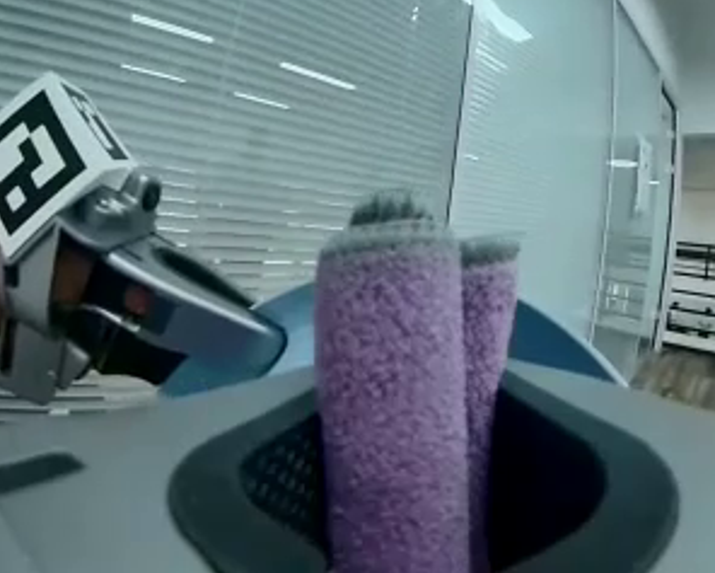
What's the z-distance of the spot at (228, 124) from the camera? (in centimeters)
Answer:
54.3 cm
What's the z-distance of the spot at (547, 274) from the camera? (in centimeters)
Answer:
116.2 cm
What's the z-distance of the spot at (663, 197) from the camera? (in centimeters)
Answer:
215.0 cm
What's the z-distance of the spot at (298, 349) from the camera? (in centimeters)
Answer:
22.9 cm
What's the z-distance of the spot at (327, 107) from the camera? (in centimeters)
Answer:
61.9 cm
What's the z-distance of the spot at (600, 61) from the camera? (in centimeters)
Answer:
112.8 cm
